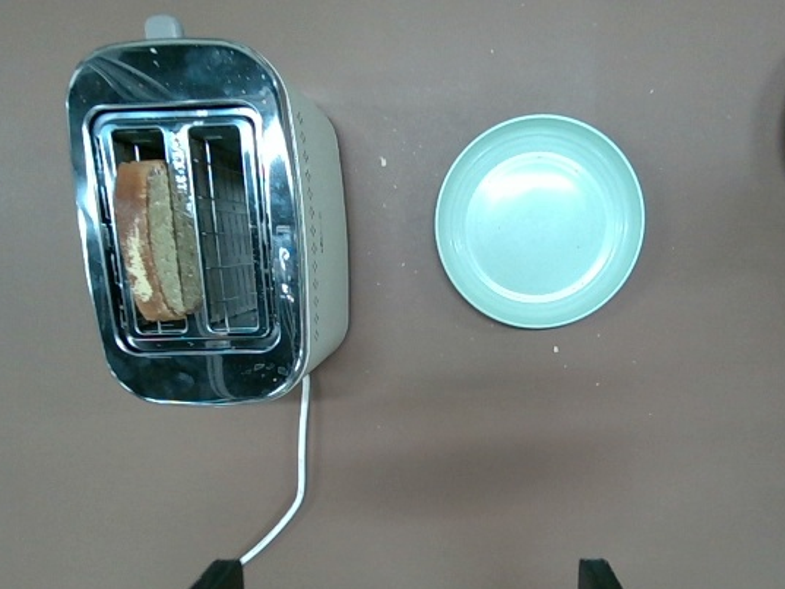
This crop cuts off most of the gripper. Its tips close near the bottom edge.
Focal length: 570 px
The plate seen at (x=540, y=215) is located 446 mm from the end effector's fingertips.
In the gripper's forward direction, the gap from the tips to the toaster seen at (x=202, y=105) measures 223 mm.
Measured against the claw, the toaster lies left.
